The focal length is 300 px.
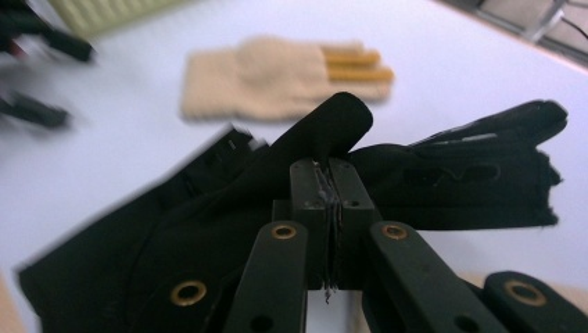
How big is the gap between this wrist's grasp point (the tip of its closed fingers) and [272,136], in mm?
164

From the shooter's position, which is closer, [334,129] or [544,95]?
[334,129]

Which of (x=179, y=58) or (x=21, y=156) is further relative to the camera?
(x=179, y=58)

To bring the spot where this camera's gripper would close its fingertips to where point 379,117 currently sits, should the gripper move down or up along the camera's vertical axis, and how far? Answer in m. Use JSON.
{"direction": "up", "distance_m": 0.052}

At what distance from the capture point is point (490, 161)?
128 mm

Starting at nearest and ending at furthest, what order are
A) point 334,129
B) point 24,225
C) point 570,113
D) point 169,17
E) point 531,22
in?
point 334,129
point 24,225
point 570,113
point 169,17
point 531,22

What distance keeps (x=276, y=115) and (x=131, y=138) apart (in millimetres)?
132

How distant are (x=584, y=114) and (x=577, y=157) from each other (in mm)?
59

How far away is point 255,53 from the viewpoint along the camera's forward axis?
284 mm

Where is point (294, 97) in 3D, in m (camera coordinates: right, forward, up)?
(0.001, 0.278, 0.063)

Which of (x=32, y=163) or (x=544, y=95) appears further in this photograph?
(x=544, y=95)

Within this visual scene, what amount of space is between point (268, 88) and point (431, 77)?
17.2cm

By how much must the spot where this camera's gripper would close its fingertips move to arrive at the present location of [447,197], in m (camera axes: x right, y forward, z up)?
(0.061, 0.024, -0.008)

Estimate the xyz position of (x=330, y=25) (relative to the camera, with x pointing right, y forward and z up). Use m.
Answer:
(0.044, 0.354, 0.166)

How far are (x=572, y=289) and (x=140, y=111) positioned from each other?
14.56 inches

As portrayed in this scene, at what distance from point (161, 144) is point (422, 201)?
0.725 ft

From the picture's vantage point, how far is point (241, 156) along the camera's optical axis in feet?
0.82

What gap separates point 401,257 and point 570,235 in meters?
0.25

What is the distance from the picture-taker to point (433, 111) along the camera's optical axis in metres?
0.29

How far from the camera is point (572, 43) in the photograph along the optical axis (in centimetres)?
104.3

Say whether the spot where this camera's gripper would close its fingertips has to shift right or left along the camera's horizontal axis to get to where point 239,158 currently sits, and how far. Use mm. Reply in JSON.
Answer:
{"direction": "left", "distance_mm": 54}

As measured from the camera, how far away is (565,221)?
0.753ft

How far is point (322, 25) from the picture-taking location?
35.4 centimetres

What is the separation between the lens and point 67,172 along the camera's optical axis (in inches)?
9.88

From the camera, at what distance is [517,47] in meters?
0.34

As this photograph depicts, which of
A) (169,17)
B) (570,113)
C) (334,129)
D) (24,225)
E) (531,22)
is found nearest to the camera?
(334,129)

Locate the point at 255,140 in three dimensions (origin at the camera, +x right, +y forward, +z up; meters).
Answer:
(-0.033, 0.263, 0.022)
